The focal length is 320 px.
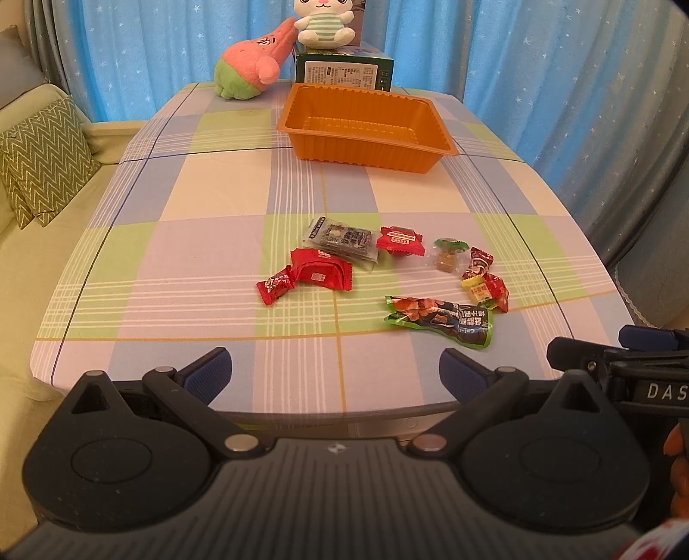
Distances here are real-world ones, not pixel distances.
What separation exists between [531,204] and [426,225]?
24.1 centimetres

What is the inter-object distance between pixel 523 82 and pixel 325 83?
0.670 metres

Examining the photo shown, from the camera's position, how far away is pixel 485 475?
4.6cm

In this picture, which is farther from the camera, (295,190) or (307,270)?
(295,190)

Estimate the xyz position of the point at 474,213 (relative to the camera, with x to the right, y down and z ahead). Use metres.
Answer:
(0.207, -0.089, 0.445)

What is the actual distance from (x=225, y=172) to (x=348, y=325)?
0.305 m

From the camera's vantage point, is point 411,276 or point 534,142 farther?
point 534,142

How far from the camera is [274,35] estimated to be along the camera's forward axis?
1.976 feet

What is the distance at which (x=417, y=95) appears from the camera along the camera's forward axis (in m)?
0.774

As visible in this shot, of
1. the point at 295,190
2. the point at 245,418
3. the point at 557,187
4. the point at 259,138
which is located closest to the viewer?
the point at 245,418

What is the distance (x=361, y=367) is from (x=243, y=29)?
40.36 inches

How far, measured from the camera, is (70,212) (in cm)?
83.4

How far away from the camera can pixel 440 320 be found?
0.296m

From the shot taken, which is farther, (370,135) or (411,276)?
(370,135)

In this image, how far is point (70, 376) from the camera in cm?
22.9

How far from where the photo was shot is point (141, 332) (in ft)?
0.901

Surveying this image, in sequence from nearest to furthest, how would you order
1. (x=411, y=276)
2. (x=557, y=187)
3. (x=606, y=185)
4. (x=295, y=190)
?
(x=411, y=276) < (x=295, y=190) < (x=606, y=185) < (x=557, y=187)

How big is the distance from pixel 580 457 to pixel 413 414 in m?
0.230

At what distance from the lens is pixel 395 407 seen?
25.7 centimetres

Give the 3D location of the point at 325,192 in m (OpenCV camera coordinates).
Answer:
(-0.015, -0.111, 0.438)

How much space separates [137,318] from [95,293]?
0.245ft

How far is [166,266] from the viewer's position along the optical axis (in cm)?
33.1

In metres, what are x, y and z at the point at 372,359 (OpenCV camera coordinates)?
(0.033, 0.079, 0.286)
